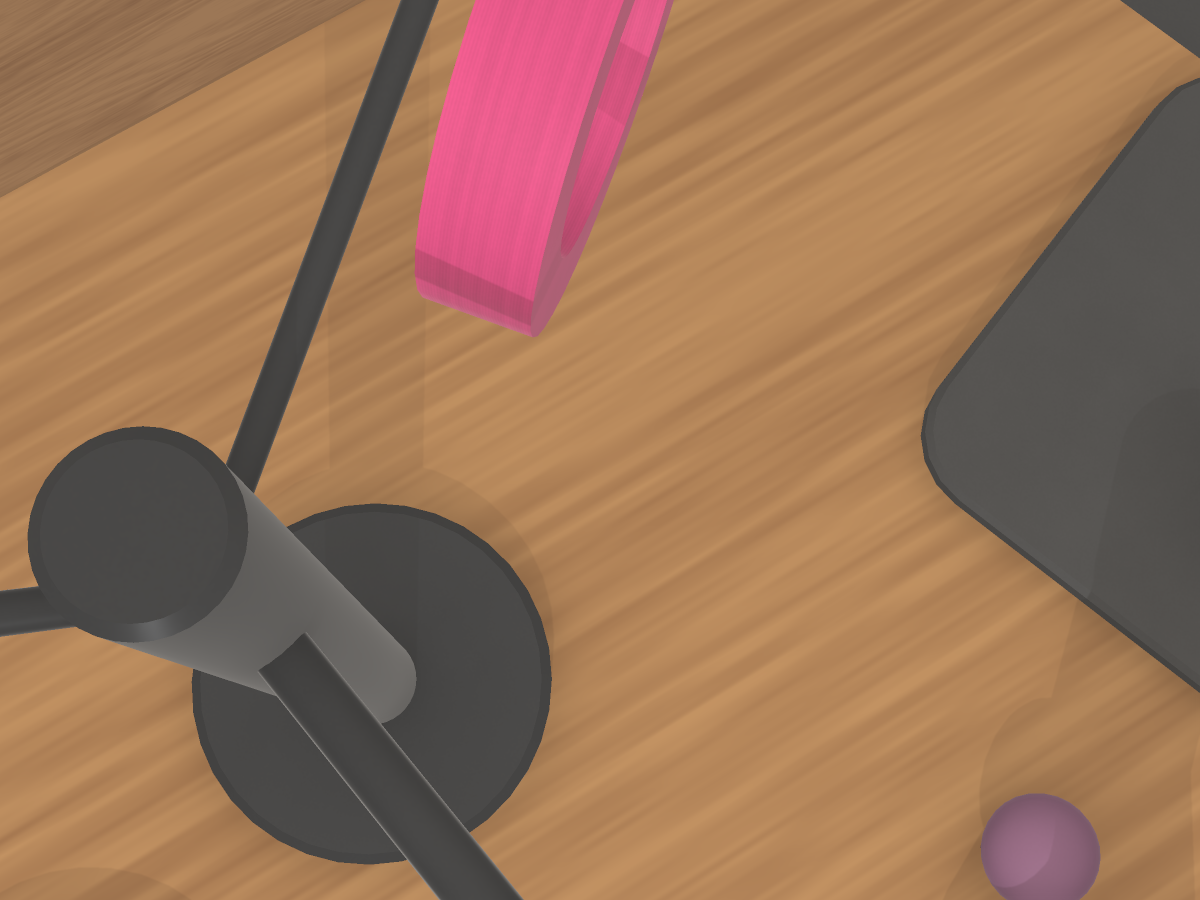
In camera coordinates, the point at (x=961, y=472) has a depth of 0.512 m.
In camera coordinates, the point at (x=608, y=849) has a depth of 0.496 m.
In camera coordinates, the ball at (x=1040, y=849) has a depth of 0.469 m.
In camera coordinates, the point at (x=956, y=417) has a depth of 0.515 m.
